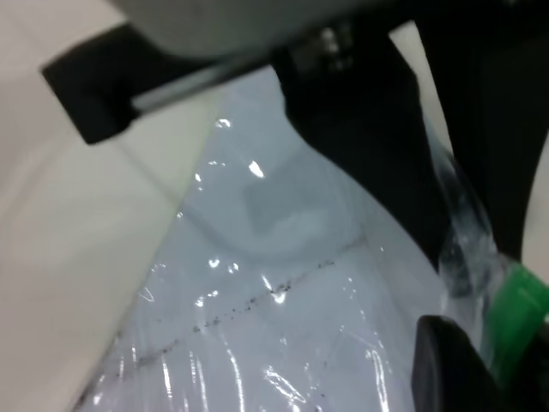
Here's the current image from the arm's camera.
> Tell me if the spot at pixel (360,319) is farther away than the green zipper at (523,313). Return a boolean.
True
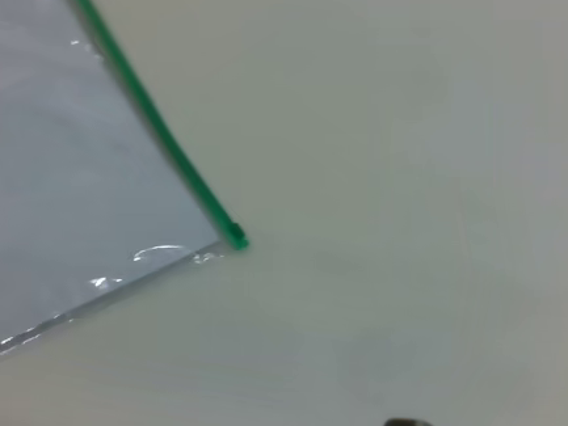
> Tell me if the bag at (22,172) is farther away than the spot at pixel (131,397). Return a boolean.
True
